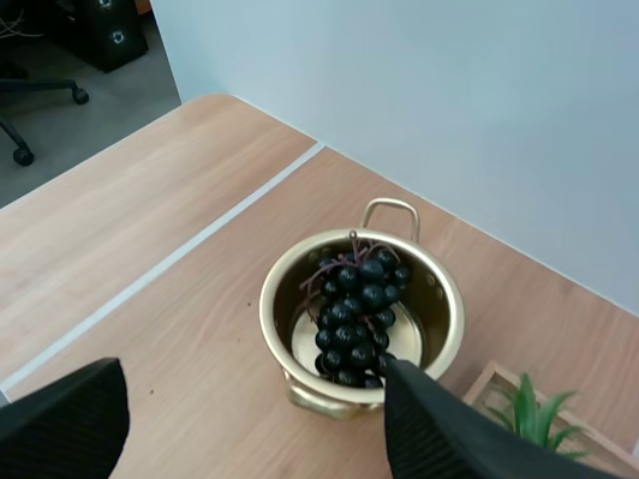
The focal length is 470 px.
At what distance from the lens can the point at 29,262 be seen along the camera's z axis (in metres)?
0.502

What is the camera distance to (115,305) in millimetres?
464

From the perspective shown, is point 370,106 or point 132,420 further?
point 370,106

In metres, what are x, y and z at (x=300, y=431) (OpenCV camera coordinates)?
(-0.016, 0.160, 0.381)

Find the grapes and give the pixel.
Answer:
(356, 309)

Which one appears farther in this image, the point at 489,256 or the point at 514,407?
the point at 489,256

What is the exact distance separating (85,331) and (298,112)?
0.371 meters

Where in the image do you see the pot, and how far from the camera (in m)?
(431, 322), 0.406 m

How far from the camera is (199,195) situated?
1.858 feet

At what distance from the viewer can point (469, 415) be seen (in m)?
0.084

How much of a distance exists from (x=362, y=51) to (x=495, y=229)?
9.38 inches

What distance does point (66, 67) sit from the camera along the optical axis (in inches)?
82.59

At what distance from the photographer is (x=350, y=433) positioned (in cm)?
38.0

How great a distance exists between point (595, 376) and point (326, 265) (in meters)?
0.258

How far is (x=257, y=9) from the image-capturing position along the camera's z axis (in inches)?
21.80

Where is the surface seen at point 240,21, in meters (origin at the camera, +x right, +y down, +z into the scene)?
(-0.099, -0.274, 0.587)

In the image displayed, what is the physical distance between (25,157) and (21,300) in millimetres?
1392

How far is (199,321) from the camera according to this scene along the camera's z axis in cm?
45.1

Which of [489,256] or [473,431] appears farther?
[489,256]
